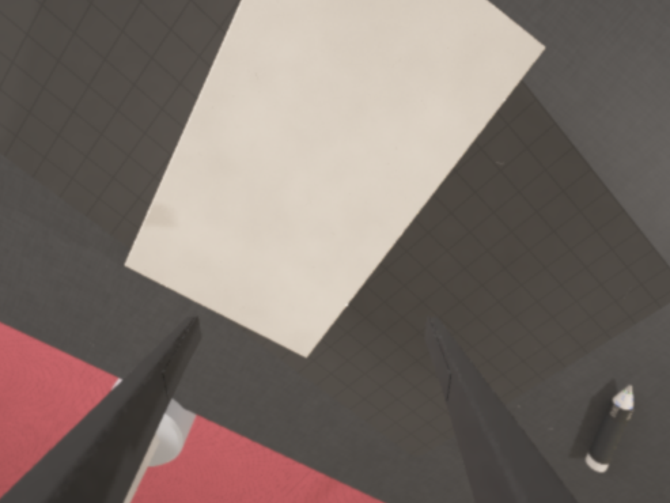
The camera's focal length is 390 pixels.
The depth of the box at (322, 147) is 194 mm.
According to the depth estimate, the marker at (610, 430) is 363 mm from the camera.
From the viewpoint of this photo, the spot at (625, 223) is 292 mm away.
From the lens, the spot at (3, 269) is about 322 mm away.
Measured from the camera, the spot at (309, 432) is 396 mm away.
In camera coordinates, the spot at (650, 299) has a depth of 319 mm.
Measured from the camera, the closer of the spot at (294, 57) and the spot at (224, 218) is the spot at (294, 57).
